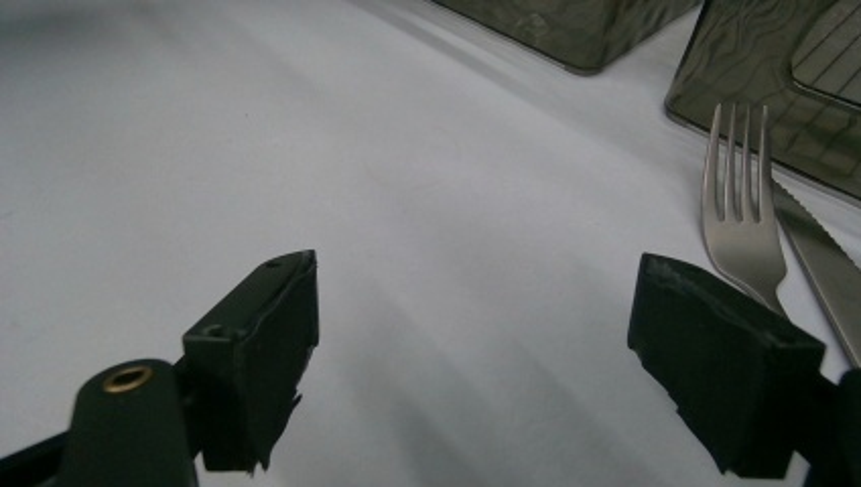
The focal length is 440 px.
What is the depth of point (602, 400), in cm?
11.9
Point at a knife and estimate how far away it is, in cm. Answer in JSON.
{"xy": [833, 272], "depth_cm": 13.6}
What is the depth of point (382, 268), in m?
0.149
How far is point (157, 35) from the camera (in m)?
0.259
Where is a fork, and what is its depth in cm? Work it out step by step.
Location: (740, 226)
Opposite edges: (703, 216), (772, 208)
Apparent span = √((772 − 703)² + (216 − 208)²) = 69 px
Actual span ≈ 2.4 cm
Distance = focal length × actual span / apparent span = 440 × 2.4 / 69 = 15.3 cm
